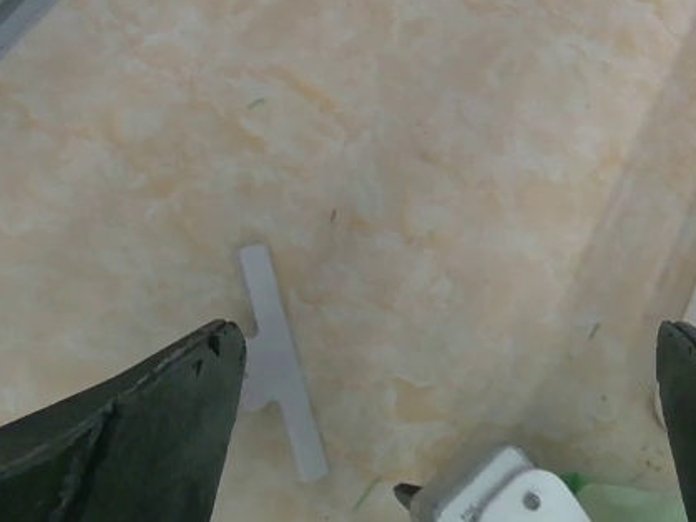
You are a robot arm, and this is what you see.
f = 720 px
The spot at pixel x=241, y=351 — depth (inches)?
6.1 inches
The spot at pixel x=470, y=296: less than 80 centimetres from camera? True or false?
true
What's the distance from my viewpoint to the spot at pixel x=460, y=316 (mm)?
496 millimetres
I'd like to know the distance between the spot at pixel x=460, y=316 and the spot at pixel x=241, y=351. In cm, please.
35.6 centimetres
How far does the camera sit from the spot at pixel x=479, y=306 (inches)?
19.7 inches
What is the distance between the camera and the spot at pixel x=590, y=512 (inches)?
14.1 inches
